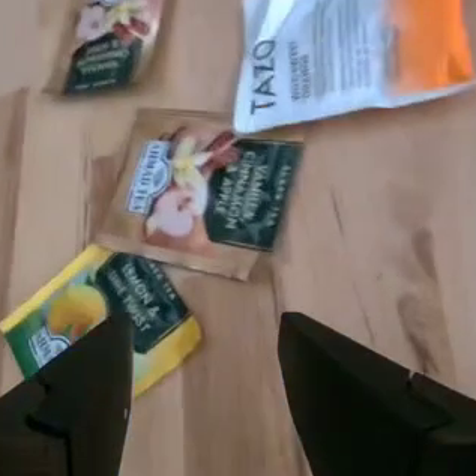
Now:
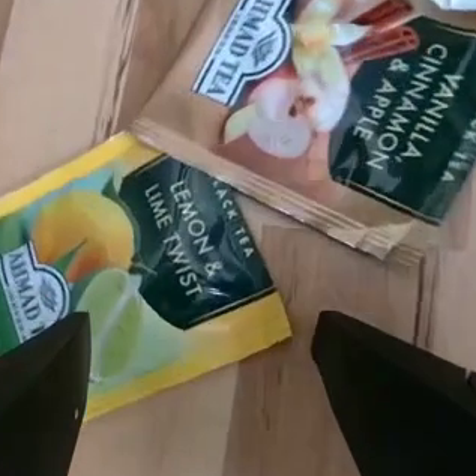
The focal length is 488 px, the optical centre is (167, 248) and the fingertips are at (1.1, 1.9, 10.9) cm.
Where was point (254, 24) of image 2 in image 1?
[151, 165]
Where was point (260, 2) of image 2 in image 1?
[152, 152]
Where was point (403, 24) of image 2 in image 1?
[230, 145]
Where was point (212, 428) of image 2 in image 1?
[176, 412]
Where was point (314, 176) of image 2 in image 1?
[199, 242]
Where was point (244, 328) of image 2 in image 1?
[180, 342]
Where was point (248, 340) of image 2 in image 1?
[183, 349]
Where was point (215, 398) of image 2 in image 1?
[171, 392]
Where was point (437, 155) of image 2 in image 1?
[263, 212]
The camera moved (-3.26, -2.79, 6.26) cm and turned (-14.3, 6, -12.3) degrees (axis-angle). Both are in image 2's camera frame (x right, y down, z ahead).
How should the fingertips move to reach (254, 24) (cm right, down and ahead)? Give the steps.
Same point in image 1: (151, 165)
Lens distortion: small
Corrected for the turn = (151, 165) rotated by (14.3, -6, 12.3) degrees = (130, 23)
Shift in x = 130 - 254 = -124 px
Pixels from centre = 130 - 167 = -37 px
Depth = (focal length × move right - pixels from centre × move ahead) / shift = (488 × (-3.26) - (-37) × 6.26) / (-124) = (-1590.88 - (-231.62)) / (-124) = -1359.26 / (-124) = 11.0 cm
Right of the camera = (x - centre x) × depth / focal length = (254 - 167) × 11.0 / 488 = 2.0 cm
Down from the camera = (y - centre y) × depth / focal length = (24 - 248) × 11.0 / 488 = -5.0 cm
Offset = (right, down, depth) - fingertips = (2.0, -5.0, 11.0) - (1.1, 1.9, 10.9) = (0.9, -6.9, 0.1) cm
Between the fingers? no
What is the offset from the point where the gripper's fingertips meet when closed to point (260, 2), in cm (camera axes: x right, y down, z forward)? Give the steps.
Same point in image 1: (152, 152)
Lens distortion: small
Corrected for the turn = (152, 152) rotated by (14.3, -6, 12.3) degrees = (134, 9)
Shift in x = 134 - 260 = -126 px
Pixels from centre = 134 - 167 = -33 px
Depth = (focal length × move right - pixels from centre × move ahead) / shift = (488 × (-3.26) - (-33) × 6.26) / (-126) = (-1590.88 - (-206.58)) / (-126) = -1384.3 / (-126) = 11.0 cm
Right of the camera = (x - centre x) × depth / focal length = (260 - 167) × 11.0 / 488 = 2.1 cm
Down from the camera = (y - centre y) × depth / focal length = (2 - 248) × 11.0 / 488 = -5.5 cm
Offset = (right, down, depth) - fingertips = (2.1, -5.5, 11.0) - (1.1, 1.9, 10.9) = (1.0, -7.4, 0.1) cm
Between the fingers? no
